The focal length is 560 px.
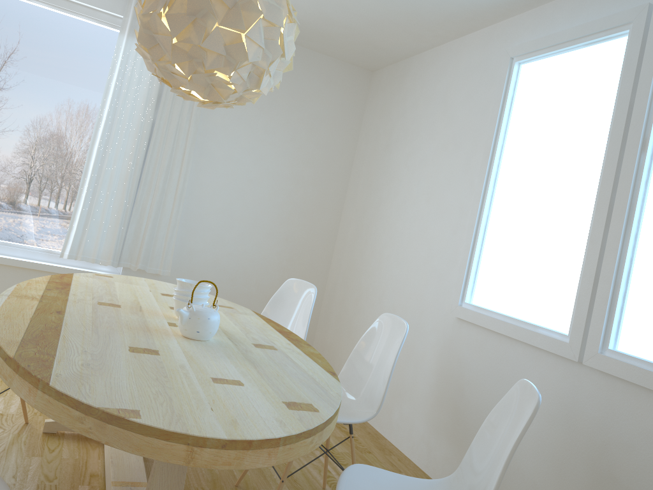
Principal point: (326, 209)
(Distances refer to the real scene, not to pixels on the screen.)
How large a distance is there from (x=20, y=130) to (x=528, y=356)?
3.71m

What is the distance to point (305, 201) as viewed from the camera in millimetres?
4871

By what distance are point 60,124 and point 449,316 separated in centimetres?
311

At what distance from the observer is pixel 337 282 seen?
480 cm

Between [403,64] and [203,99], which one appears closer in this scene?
[203,99]

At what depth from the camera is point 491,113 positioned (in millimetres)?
3361

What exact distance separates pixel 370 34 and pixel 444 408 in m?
2.62

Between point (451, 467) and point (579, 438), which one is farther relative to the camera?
point (451, 467)

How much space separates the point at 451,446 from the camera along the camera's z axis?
9.99 feet

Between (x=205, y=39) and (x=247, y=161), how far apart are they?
271cm

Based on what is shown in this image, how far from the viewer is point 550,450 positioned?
2.46 meters

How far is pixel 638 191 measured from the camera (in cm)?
231

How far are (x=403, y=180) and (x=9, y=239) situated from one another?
2.90 metres

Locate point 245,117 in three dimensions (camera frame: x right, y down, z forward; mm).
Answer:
(-663, -758, 4638)

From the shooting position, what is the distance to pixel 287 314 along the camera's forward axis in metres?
3.31

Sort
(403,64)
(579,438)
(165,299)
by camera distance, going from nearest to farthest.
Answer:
(579,438)
(165,299)
(403,64)

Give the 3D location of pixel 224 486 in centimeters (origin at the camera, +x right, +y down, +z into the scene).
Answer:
(-45, 124, 252)

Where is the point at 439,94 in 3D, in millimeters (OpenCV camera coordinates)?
(791, -805, 3944)

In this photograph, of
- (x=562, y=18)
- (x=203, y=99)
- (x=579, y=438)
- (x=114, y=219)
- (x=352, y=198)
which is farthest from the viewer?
(x=352, y=198)

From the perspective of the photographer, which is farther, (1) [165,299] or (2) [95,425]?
(1) [165,299]

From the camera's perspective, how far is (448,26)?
372cm

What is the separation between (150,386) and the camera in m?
1.43

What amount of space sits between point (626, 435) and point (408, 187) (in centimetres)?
223
